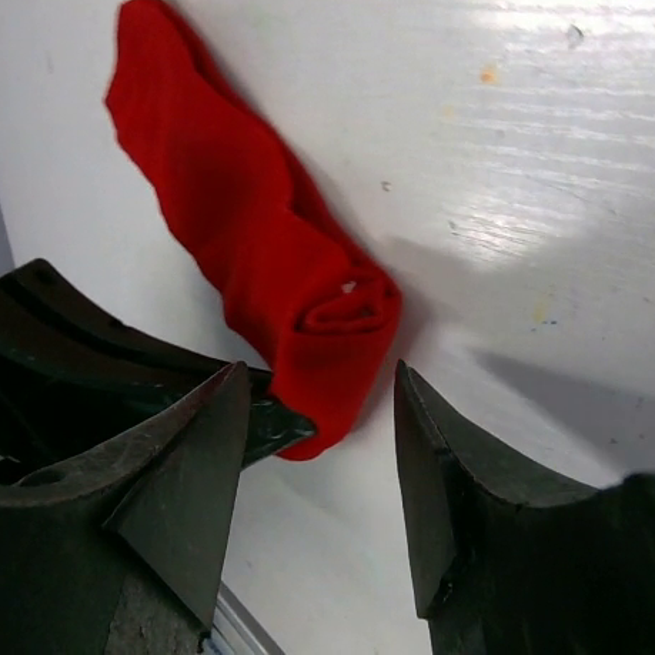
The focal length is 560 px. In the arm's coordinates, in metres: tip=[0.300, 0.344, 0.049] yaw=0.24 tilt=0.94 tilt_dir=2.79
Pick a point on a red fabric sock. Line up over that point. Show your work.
Red fabric sock: at (307, 297)
Going straight down, the gripper lands at: (394, 347)
Gap right in the image ≈ -0.029 m
Gap up in the image ≈ 0.009 m
Image right, in the arm's axes = (cos(yaw), sin(yaw)) = (cos(0.24), sin(0.24)) = (0.971, 0.238)
Image up, in the arm's axes = (-sin(yaw), cos(yaw)) = (-0.238, 0.971)
Move = gap right * image right + gap up * image up = -0.029 * (0.971, 0.238) + 0.009 * (-0.238, 0.971) = (-0.030, 0.002) m
New position = tip + move = (0.300, 0.344) + (-0.030, 0.002) = (0.270, 0.346) m
Distance to move = sqrt((-0.030)^2 + 0.002^2) = 0.030 m
Lined up to begin with (within 0.02 m)? 0.030 >= 0.02, so no
